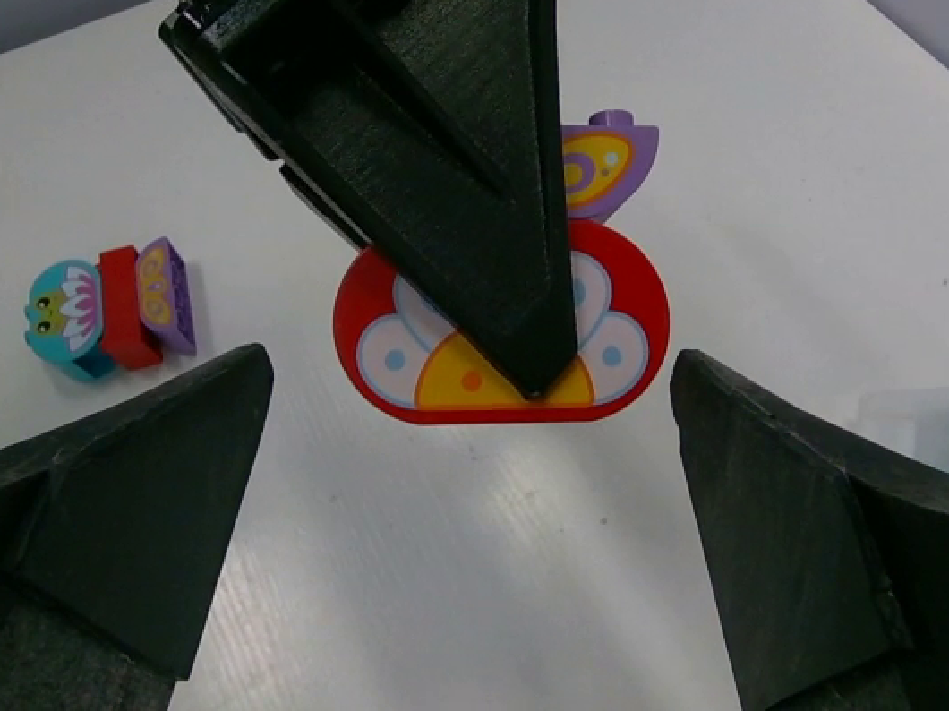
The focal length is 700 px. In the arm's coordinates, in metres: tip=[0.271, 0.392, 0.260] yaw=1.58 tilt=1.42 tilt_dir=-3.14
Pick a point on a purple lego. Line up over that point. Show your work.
Purple lego: at (607, 154)
Where the gripper would land: (466, 365)
Offset right in the image: about 0.027 m
Offset up in the image: about 0.031 m
Image right, in the arm's axes = (cos(yaw), sin(yaw)) = (cos(1.58), sin(1.58)) = (-0.009, 1.000)
Image up, in the arm's axes = (-sin(yaw), cos(yaw)) = (-1.000, -0.009)
Move = offset right * image right + offset up * image up = 0.027 * (-0.009, 1.000) + 0.031 * (-1.000, -0.009) = (-0.031, 0.027) m
New position = tip + move = (0.271, 0.392) + (-0.031, 0.027) = (0.240, 0.419) m
Length of the move = sqrt((-0.031)^2 + 0.027^2) = 0.041 m
Lined up before the move (within 0.02 m)? 0.041 >= 0.02, so no
